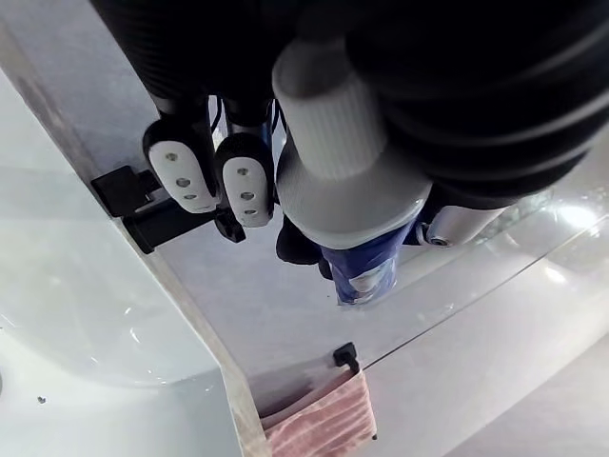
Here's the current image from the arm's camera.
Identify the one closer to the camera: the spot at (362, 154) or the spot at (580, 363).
Between the spot at (362, 154) and the spot at (580, 363), the one closer to the camera is the spot at (362, 154).
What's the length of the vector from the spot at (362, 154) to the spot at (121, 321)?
Measured in 3D, the distance from the spot at (362, 154) to the spot at (121, 321) is 13.7in.
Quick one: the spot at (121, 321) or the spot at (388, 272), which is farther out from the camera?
Of the two, the spot at (388, 272) and the spot at (121, 321), the farther is the spot at (121, 321).
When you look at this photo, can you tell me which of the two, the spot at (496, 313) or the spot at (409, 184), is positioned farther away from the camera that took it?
As for the spot at (496, 313) and the spot at (409, 184), the farther away is the spot at (496, 313).
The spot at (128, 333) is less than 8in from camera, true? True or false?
False
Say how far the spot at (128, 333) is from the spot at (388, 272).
Straight-line distance, the spot at (128, 333) to the spot at (388, 272): 13.0in.
